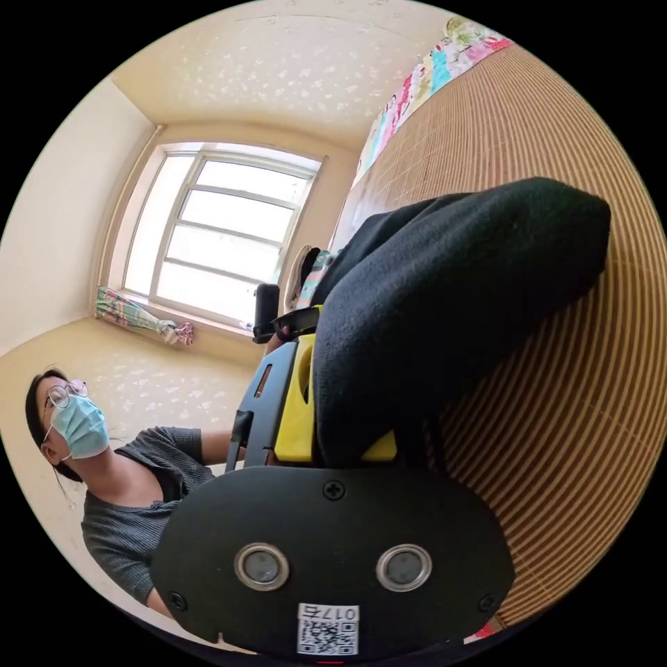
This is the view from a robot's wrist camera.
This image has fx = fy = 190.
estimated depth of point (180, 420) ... 87.1 centimetres.
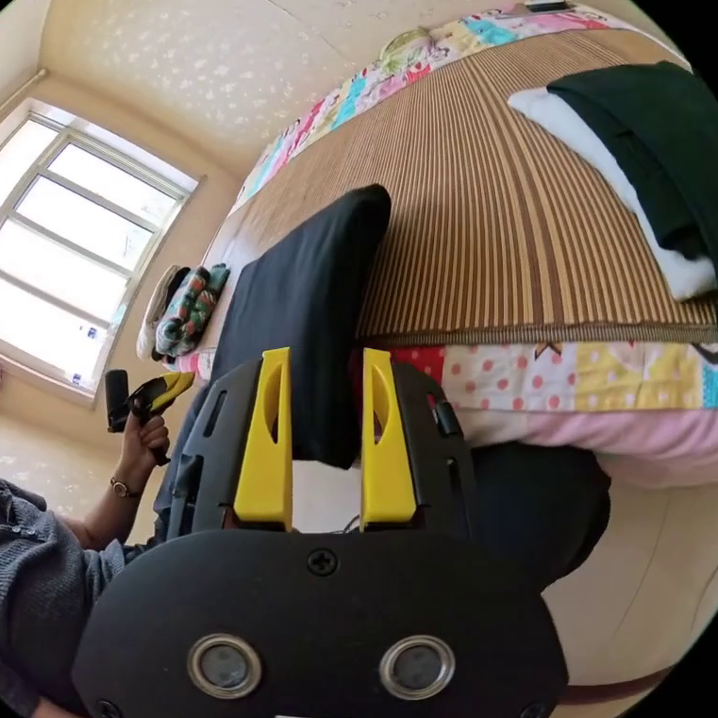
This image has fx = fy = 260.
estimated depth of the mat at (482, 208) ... 25.0 centimetres.
